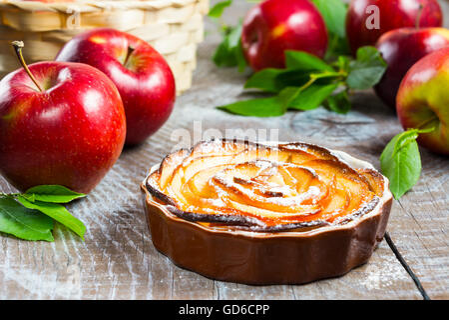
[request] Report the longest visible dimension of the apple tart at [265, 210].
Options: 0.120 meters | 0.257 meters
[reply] 0.120 meters
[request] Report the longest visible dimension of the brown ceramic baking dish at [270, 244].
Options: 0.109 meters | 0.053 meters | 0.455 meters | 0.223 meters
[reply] 0.109 meters
